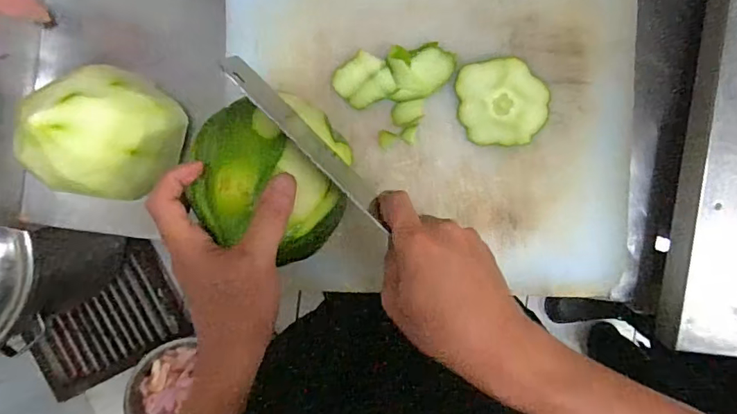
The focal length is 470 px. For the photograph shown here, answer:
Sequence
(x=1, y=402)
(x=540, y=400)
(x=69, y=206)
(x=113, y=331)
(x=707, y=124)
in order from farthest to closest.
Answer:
1. (x=113, y=331)
2. (x=1, y=402)
3. (x=69, y=206)
4. (x=707, y=124)
5. (x=540, y=400)

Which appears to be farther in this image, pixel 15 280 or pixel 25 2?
pixel 15 280

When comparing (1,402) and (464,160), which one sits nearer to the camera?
(464,160)

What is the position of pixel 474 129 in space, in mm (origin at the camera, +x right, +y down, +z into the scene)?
(104, -76, 442)

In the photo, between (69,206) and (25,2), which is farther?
(69,206)

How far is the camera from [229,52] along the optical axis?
462 millimetres

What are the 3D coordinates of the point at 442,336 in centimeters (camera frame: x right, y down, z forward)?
(4.6, 7.7, 29.0)

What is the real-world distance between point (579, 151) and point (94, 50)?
515mm

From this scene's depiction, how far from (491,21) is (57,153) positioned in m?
0.377

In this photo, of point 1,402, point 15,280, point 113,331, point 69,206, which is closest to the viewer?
point 69,206

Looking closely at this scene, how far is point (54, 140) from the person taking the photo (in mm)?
363

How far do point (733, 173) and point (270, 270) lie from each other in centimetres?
38.4

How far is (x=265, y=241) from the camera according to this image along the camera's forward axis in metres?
0.327

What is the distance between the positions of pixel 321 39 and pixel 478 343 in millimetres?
319

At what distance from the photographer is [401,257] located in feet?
1.015

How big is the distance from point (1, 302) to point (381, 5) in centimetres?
92.4

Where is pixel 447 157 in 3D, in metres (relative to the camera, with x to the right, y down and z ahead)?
(0.080, -0.050, 0.461)

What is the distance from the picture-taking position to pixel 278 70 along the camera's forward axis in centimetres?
45.9

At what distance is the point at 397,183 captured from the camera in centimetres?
46.7

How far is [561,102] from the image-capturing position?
439mm

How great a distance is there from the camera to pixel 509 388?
0.280 meters

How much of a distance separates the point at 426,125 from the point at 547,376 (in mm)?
259

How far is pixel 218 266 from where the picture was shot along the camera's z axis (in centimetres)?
31.8
